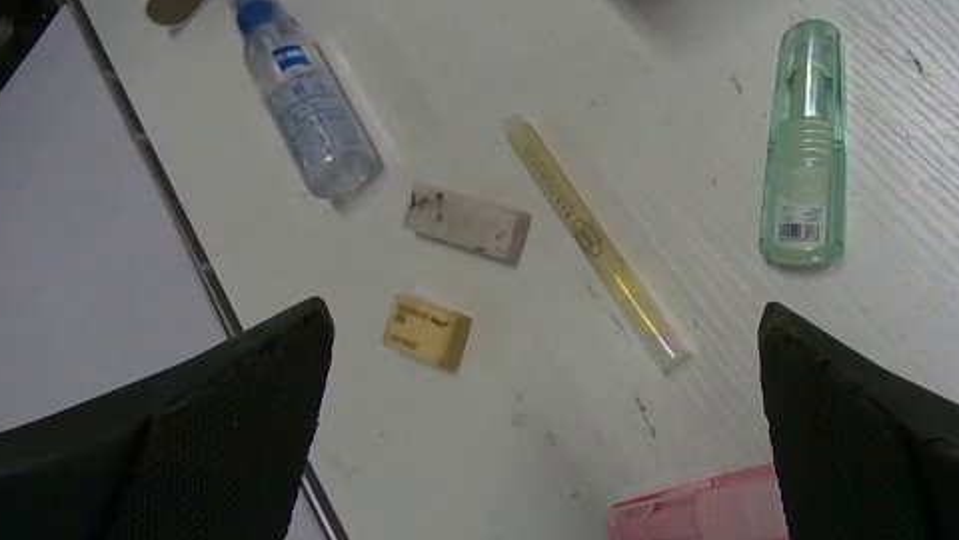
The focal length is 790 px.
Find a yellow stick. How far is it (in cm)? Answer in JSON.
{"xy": [596, 245], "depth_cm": 29.4}
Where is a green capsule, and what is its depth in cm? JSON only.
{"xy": [806, 143], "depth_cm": 26.1}
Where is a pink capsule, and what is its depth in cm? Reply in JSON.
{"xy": [706, 519], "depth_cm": 26.1}
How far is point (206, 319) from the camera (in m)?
0.390
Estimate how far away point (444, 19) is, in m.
0.352
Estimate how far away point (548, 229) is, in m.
0.314
